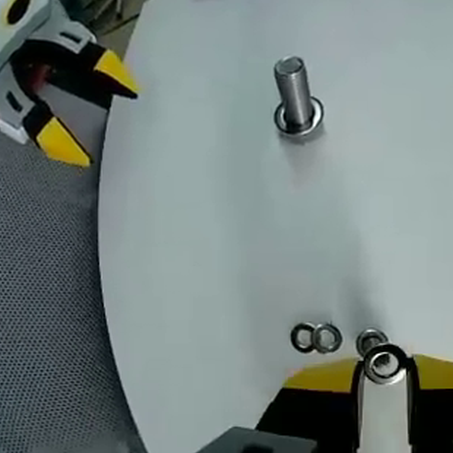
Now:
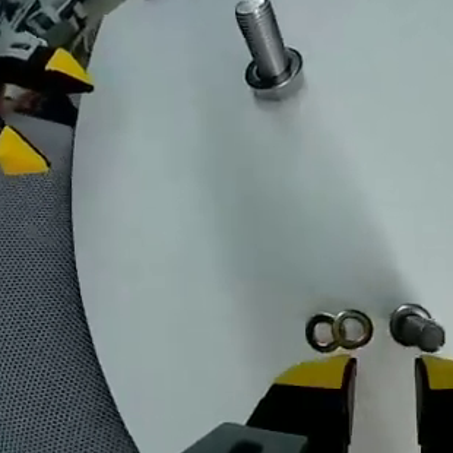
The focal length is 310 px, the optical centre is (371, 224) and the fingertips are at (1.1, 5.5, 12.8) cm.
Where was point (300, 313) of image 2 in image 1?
[288, 320]
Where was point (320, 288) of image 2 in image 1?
[307, 304]
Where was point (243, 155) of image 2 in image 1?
[262, 185]
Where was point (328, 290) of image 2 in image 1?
[313, 306]
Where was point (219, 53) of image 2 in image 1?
[252, 79]
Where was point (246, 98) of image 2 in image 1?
[271, 133]
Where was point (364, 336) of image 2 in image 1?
[334, 345]
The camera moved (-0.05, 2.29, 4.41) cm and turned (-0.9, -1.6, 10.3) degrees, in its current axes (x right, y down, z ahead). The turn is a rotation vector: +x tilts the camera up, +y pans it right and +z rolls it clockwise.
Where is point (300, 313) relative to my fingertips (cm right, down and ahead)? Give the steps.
In image 1: (288, 320)
Lens distortion: too large to triangulate
Estimated depth ≈ 14.5 cm
Right of the camera ≈ -3.5 cm
Down from the camera ≈ 4.4 cm
From the fingertips = (right, down, depth) - fingertips = (-3.5, 4.4, 14.5) - (1.1, 5.5, 12.8) = (-4.6, -1.1, 1.7) cm
If I closed now, would that point be between the fingertips? no
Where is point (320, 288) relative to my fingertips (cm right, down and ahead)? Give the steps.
In image 1: (307, 304)
Lens distortion: too large to triangulate
Estimated depth ≈ 14.8 cm
Right of the camera ≈ -2.5 cm
Down from the camera ≈ 3.2 cm
From the fingertips = (right, down, depth) - fingertips = (-2.5, 3.2, 14.8) - (1.1, 5.5, 12.8) = (-3.6, -2.3, 2.0) cm
If I closed now, would that point be between the fingertips? no
